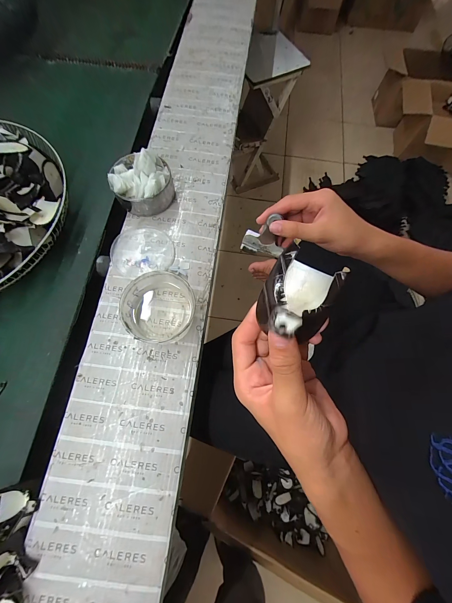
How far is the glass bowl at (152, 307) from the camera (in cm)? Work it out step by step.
Edges: (118, 307), (195, 307)
Physical size ≈ 12.9 cm
Size in the image = 195 - 118 = 77 px
Focal length ≈ 250 px
Depth = focal length * physical size / size in the image = 250 * 12.9 / 77 = 41.9 cm
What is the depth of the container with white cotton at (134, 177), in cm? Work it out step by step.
Edges: (108, 183), (174, 183)
Physical size ≈ 13.1 cm
Size in the image = 174 - 108 = 66 px
Depth = focal length * physical size / size in the image = 250 * 13.1 / 66 = 49.6 cm
